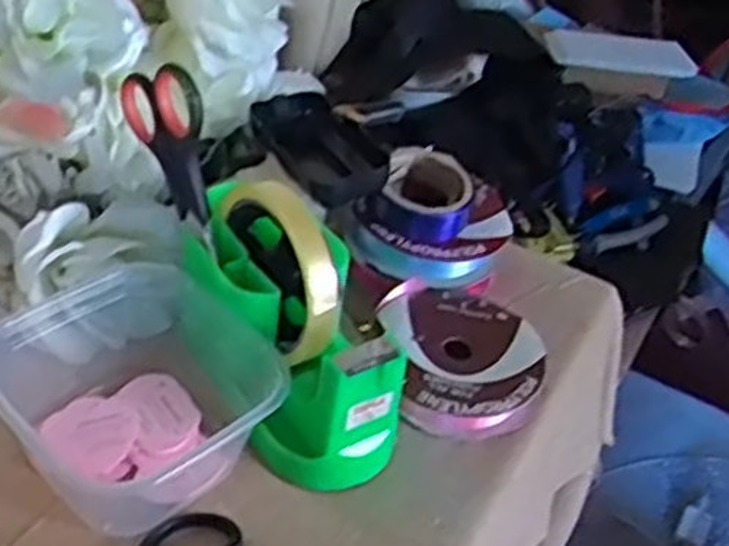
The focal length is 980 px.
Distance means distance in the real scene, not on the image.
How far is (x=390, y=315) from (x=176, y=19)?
0.658 ft

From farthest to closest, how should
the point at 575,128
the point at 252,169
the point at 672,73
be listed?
1. the point at 672,73
2. the point at 575,128
3. the point at 252,169

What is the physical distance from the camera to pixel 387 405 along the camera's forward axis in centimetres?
45.8

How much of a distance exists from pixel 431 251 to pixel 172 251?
0.15m

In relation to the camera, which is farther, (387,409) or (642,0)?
(642,0)

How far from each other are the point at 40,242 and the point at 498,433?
10.00 inches

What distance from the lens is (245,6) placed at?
20.86 inches

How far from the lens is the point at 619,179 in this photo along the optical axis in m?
1.08

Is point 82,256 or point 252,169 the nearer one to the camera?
point 82,256

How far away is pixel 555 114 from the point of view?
3.537ft

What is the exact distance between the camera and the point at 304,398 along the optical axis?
476mm

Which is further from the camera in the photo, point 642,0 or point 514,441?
point 642,0

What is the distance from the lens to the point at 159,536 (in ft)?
1.42

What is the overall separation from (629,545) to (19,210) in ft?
2.65

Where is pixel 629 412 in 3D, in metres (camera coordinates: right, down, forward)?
(0.316, 0.167, 1.180)

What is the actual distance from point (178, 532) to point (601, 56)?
3.431ft

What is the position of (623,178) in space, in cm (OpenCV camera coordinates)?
(28.1, -10.2, 107.7)

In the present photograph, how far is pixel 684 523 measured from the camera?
106.4 cm

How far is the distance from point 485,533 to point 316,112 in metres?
0.28

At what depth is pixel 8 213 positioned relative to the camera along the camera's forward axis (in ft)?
1.72

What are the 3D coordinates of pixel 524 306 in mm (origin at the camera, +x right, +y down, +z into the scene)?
(92, 19, 570)

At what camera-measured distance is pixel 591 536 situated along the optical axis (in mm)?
1083

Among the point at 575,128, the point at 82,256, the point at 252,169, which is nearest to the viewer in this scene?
the point at 82,256
